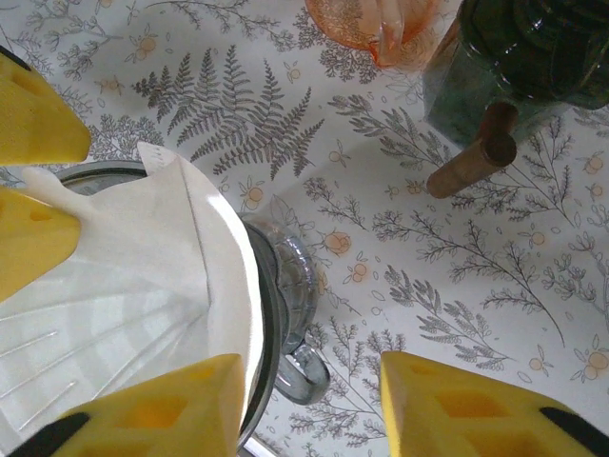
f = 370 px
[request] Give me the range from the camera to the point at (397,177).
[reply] 27.9 cm
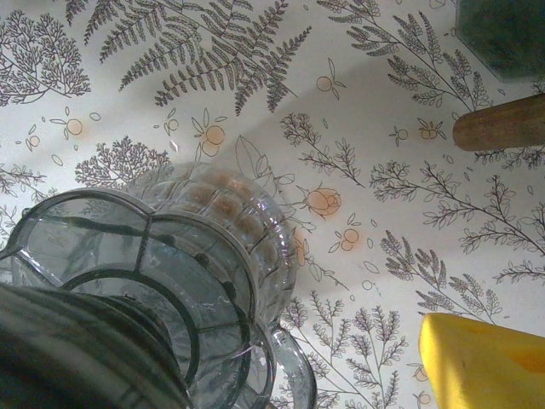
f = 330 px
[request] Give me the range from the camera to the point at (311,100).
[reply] 18.5 cm
